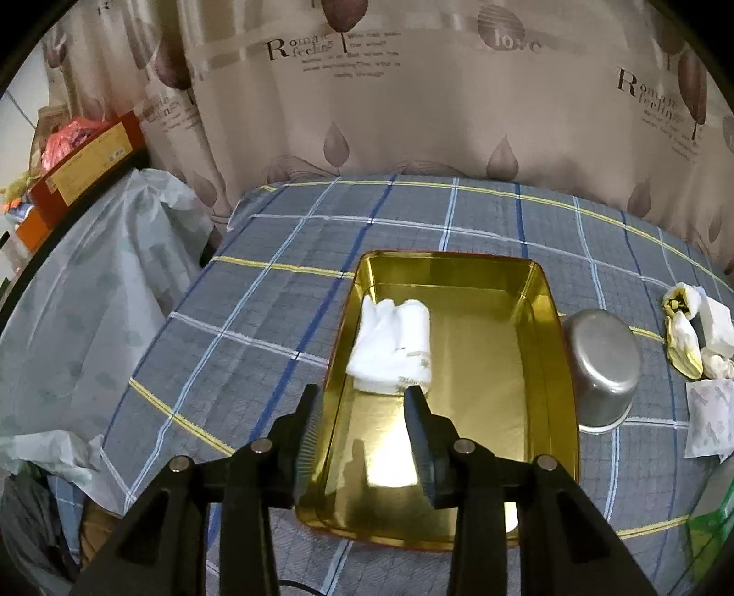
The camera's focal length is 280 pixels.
Q1. Which half of the photo should I crop off to keep the part of the gold rectangular tray at (548, 349), left or right?
A1. Left

Q2. If you stood in front of the camera looking at it, would the upturned steel bowl at (601, 367) be on your left?
A2. Yes

Q3. If we cropped this photo down to only its left half, would the part of the upturned steel bowl at (601, 367) still be in it?
A3. No

